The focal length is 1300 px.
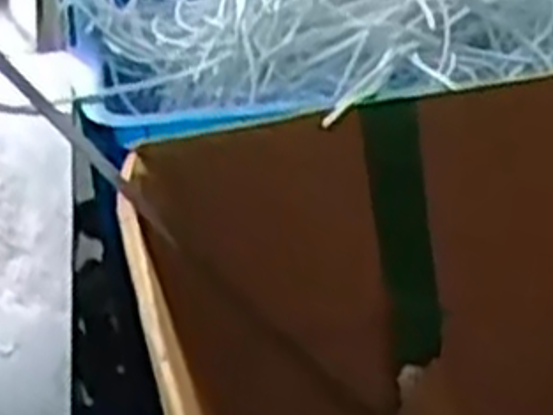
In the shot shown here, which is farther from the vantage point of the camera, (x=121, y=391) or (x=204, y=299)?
(x=121, y=391)

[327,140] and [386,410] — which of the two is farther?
[386,410]

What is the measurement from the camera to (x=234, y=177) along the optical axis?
115.5cm

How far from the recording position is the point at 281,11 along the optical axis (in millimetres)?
1426

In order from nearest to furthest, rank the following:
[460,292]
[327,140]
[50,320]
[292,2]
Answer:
[50,320] < [327,140] < [460,292] < [292,2]

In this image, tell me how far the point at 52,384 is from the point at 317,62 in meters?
0.542

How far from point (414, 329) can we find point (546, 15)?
45.8 cm

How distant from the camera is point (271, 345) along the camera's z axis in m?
1.254

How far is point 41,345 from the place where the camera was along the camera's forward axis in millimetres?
968

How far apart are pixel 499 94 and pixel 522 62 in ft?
1.026

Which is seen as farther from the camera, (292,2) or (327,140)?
(292,2)

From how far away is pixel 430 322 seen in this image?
1.284 m

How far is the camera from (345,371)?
4.214 feet

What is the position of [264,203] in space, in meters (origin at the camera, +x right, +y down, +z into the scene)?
(-0.011, -0.003, 1.174)

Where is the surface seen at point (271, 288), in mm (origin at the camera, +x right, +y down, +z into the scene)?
(-5, 76, 1219)

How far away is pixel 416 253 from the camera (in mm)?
1249

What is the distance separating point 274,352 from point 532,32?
0.509 meters

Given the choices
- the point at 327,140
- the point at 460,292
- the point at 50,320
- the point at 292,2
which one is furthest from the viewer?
the point at 292,2

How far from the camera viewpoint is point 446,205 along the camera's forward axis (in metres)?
1.218

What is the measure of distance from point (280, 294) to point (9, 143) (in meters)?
0.292

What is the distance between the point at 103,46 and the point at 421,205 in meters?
0.425

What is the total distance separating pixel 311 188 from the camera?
1174 mm

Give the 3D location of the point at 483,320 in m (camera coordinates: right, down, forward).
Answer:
(0.200, 0.109, 1.263)
